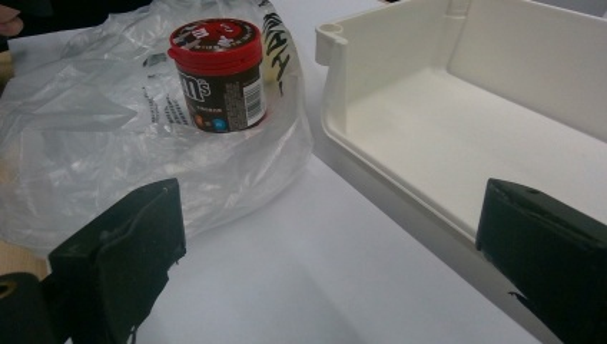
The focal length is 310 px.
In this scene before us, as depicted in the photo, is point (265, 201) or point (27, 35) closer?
point (265, 201)

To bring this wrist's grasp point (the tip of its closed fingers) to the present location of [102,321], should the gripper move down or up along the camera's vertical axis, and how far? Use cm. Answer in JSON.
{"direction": "down", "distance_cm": 2.1}

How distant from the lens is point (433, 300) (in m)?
0.166

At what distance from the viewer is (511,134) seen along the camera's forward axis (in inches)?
10.41

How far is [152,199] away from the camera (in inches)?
2.90

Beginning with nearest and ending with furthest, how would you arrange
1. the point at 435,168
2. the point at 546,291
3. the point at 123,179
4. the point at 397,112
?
the point at 546,291 → the point at 123,179 → the point at 435,168 → the point at 397,112

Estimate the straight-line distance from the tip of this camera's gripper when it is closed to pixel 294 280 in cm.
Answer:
8.0

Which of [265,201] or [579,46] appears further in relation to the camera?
[579,46]

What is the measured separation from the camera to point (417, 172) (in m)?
0.230

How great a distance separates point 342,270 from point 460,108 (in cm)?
20.5

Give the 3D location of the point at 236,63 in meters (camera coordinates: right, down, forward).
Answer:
(-0.045, -0.073, 0.211)

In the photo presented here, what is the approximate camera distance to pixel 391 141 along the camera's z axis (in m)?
0.254

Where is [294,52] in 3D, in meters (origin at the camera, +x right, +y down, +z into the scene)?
(-0.007, -0.097, 0.254)

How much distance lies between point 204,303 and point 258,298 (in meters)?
0.028

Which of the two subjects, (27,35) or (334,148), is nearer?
(334,148)

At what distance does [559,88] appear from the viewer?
271mm

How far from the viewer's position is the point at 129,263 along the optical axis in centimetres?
6.4

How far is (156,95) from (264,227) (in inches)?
7.24

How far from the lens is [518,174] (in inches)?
9.11

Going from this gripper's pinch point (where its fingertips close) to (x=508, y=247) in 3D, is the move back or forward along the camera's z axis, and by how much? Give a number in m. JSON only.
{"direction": "back", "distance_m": 0.035}

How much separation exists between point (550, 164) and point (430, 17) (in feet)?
0.545

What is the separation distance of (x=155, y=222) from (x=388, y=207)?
162mm

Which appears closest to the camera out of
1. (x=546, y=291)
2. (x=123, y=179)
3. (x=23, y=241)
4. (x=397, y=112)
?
(x=546, y=291)

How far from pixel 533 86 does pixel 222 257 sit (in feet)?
1.010

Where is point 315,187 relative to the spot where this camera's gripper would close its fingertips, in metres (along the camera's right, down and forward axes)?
(0.000, 0.004, 0.106)

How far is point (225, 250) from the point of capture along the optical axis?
18.1 centimetres

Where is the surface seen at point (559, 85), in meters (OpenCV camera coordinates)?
(0.224, -0.075, 0.270)
